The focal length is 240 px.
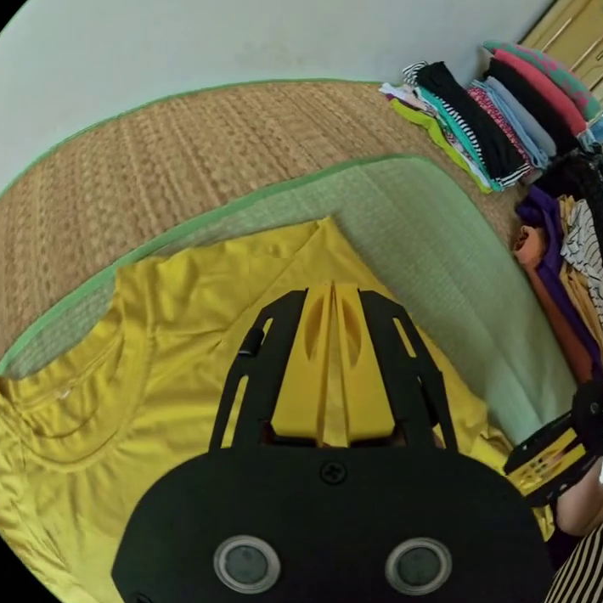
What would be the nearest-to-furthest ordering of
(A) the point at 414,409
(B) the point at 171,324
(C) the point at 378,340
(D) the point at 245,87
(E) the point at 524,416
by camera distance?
(A) the point at 414,409 < (C) the point at 378,340 < (B) the point at 171,324 < (E) the point at 524,416 < (D) the point at 245,87

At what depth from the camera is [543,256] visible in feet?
0.766

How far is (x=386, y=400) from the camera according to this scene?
0.219 ft

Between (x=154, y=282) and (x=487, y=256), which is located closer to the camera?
(x=154, y=282)

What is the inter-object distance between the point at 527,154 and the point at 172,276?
75.8 cm

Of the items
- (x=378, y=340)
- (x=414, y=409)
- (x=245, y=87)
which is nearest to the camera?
(x=414, y=409)

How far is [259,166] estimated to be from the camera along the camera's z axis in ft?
0.725

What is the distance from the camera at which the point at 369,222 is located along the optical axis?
229mm

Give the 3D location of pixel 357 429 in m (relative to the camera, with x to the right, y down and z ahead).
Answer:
(0.015, 0.037, 0.061)

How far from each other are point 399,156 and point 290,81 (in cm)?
22.4

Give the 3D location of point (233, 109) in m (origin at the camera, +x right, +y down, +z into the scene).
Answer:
(-0.094, -0.240, 0.240)

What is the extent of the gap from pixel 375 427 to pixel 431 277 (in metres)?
0.210

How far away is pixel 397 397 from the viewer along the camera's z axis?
66mm

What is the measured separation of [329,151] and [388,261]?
155mm

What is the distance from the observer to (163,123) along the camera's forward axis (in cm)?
21.0

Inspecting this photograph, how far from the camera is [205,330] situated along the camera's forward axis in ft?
0.541

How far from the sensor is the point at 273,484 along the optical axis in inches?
1.83

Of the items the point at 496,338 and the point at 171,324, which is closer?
the point at 171,324

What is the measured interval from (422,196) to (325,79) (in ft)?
0.995

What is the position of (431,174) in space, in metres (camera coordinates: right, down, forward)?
(0.189, -0.191, 0.291)

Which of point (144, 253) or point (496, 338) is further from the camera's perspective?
point (496, 338)

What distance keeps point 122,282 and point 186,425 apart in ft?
0.365

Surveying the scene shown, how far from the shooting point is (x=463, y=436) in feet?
0.535
